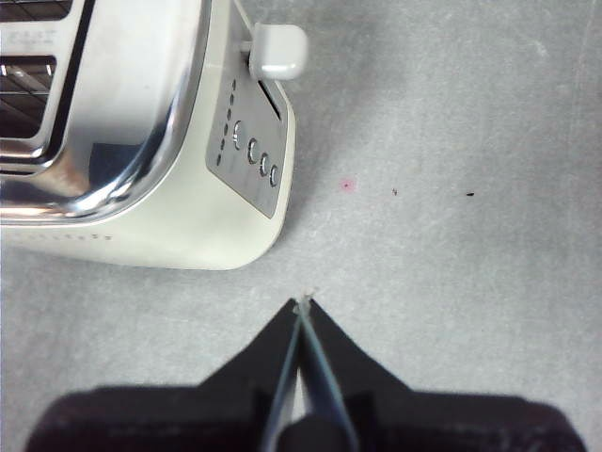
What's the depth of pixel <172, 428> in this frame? 5.2 cm
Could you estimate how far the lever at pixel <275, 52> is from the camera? 21.1 cm
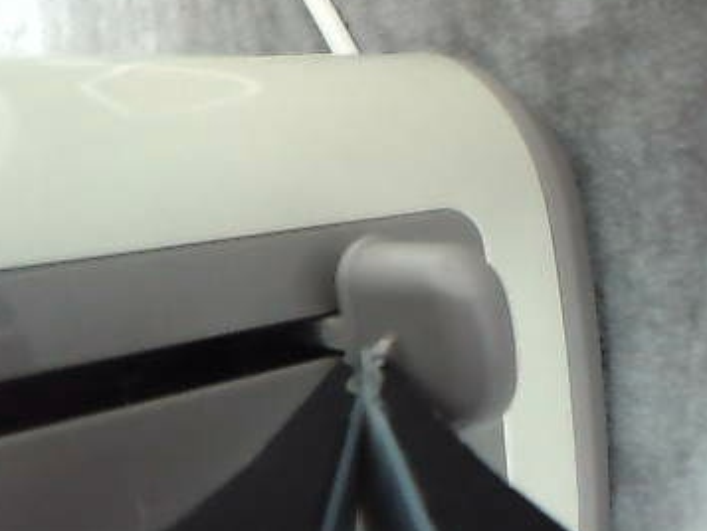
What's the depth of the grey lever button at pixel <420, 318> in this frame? 14.0 cm
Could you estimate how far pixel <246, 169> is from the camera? 14.8 cm
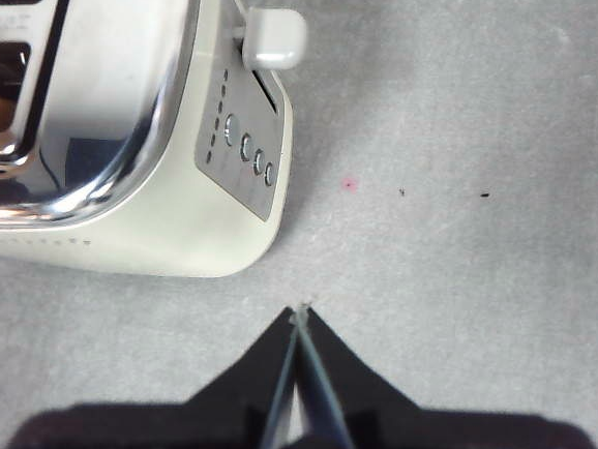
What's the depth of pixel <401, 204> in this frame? 31.9 cm
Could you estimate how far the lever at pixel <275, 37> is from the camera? 21.2 cm
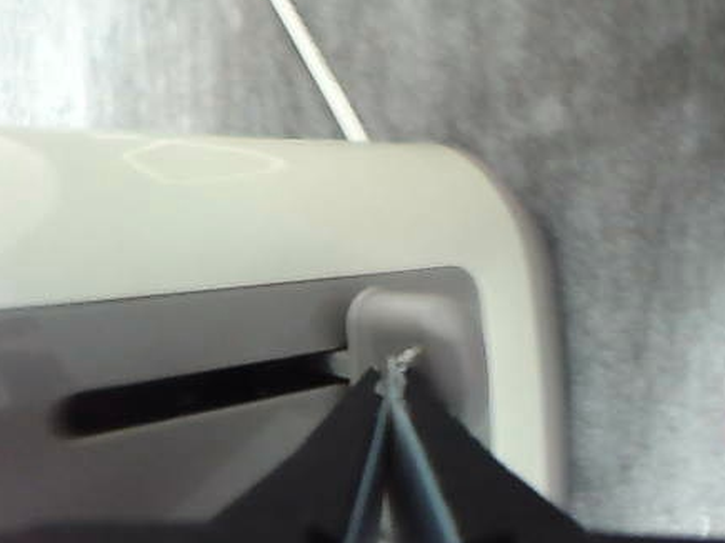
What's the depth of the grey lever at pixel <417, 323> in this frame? 15.6 cm
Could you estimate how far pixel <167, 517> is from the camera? 13.2 cm
